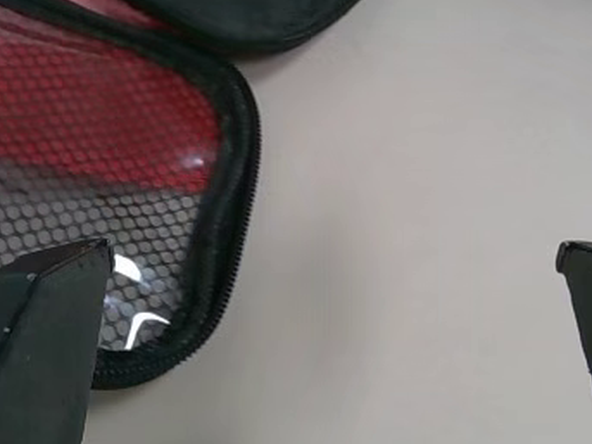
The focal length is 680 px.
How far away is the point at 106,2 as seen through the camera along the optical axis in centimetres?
21.8

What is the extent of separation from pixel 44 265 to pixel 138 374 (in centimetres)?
8.0

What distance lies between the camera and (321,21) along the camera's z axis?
0.776ft

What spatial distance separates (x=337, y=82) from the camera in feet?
0.749

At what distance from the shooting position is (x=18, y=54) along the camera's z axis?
0.193 metres

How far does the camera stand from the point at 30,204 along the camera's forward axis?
170 millimetres

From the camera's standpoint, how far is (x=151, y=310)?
16.9cm

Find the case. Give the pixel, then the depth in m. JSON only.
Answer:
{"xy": [26, 118], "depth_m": 0.183}

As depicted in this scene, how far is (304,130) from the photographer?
0.710 feet

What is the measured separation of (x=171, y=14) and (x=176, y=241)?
0.263 feet

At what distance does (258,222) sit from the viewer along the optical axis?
0.197 meters

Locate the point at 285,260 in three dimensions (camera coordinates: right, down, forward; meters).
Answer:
(-0.003, 0.011, 0.191)

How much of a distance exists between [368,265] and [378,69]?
77 millimetres

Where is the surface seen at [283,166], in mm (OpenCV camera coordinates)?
(-4, -17, 208)

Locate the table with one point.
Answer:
(561, 47)

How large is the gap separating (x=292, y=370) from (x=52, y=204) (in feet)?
0.245
